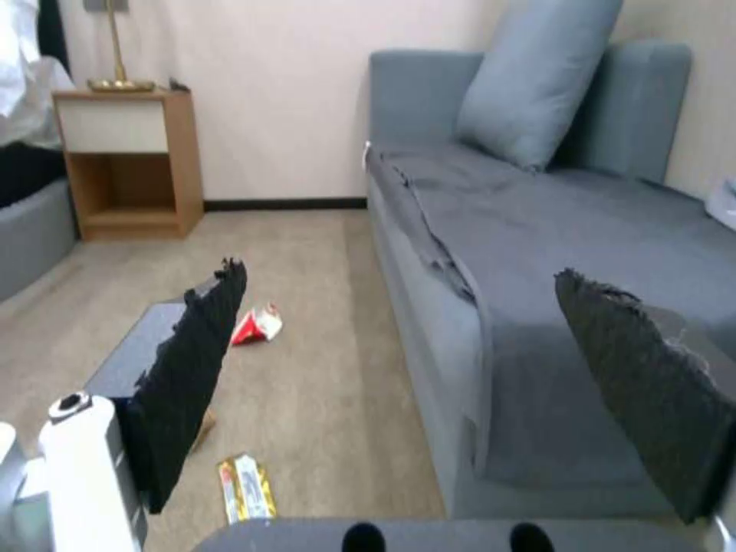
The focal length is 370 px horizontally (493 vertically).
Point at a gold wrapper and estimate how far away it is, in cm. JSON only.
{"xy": [244, 480], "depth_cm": 64.7}
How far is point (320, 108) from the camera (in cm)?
177.8
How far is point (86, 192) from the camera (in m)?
1.50
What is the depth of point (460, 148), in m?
1.38
